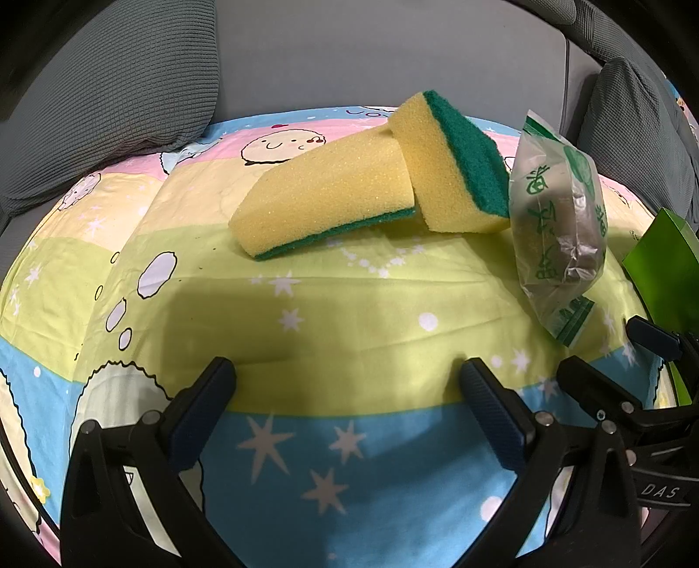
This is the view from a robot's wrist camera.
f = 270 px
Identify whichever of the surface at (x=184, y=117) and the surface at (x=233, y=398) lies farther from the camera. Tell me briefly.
The more distant is the surface at (x=184, y=117).
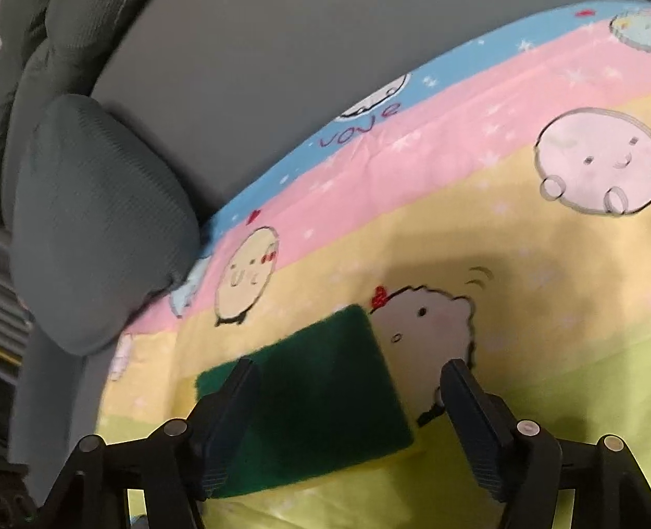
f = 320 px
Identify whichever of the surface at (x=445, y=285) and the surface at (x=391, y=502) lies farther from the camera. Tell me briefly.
The more distant is the surface at (x=445, y=285).
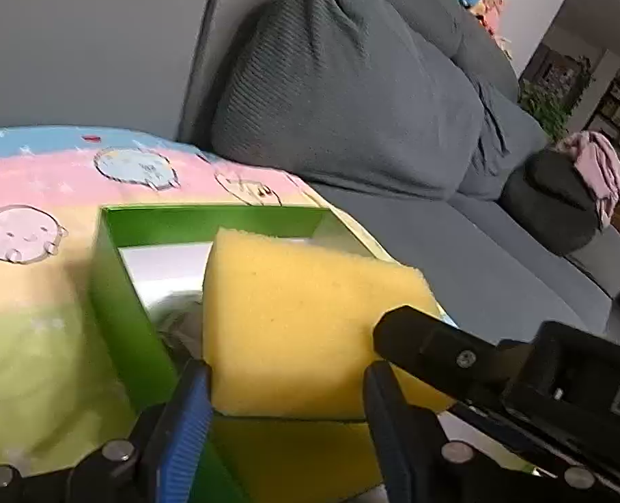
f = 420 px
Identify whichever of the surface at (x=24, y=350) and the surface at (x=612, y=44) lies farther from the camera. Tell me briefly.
The more distant is the surface at (x=612, y=44).
